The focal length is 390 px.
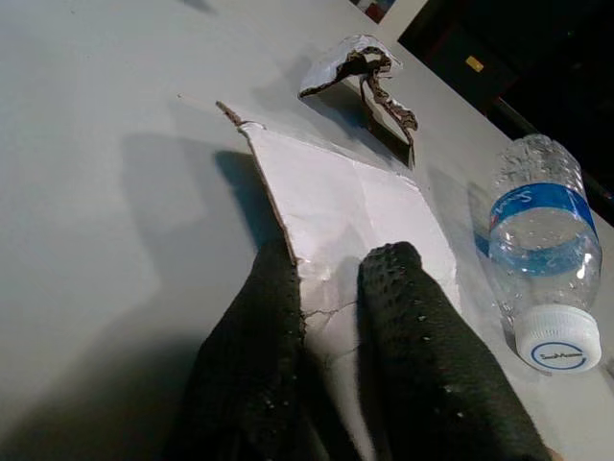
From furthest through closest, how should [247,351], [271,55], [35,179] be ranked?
[271,55] > [35,179] > [247,351]

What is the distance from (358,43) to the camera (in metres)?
0.20

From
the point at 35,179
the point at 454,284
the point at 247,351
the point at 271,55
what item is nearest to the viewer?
the point at 247,351

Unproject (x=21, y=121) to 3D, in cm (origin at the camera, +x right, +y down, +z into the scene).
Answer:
(-7.0, -2.6, 9.4)

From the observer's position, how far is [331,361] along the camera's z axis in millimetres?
80

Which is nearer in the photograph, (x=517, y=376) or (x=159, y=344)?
(x=159, y=344)

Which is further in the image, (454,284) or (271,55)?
(271,55)

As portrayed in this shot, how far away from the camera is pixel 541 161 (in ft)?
0.81

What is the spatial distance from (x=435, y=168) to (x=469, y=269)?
94mm

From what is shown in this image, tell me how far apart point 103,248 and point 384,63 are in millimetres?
180

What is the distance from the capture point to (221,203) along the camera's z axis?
11.6cm

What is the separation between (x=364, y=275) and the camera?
0.09 metres

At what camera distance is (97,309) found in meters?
0.08

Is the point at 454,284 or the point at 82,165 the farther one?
the point at 454,284

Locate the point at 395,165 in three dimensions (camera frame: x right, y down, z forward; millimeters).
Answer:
(55, -37, 239)

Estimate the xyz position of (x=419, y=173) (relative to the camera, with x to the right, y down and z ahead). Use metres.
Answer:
(0.074, -0.035, 0.255)

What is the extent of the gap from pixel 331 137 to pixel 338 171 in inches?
2.75

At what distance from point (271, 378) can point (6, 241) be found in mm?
59

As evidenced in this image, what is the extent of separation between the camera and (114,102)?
11.9 centimetres

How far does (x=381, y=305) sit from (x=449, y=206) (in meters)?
0.19

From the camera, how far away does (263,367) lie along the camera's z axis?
0.06m

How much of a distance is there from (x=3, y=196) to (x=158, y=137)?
0.155 feet

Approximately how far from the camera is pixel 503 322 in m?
0.19
